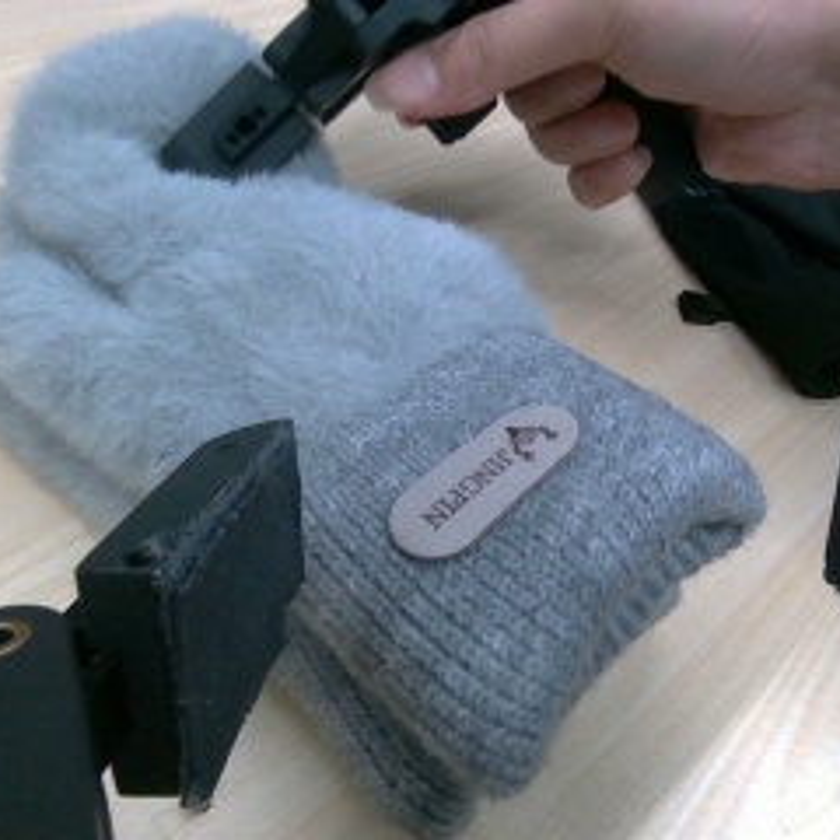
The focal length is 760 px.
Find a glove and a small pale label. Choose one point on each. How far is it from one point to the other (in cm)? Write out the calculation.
Glove: pixel (187, 306), depth ≈ 16.9 cm
Small pale label: pixel (460, 498), depth ≈ 12.6 cm
Offset in the image plane ≈ 7.4 cm
Depth offset = 16.9 - 12.6 = 4.3 cm
Total distance = √(offset in the image plane² + depth offset²) = √(7.4² + 4.3²) = 8.6 cm
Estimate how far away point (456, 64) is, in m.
0.194
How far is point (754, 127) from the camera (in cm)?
20.7
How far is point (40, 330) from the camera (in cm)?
17.1
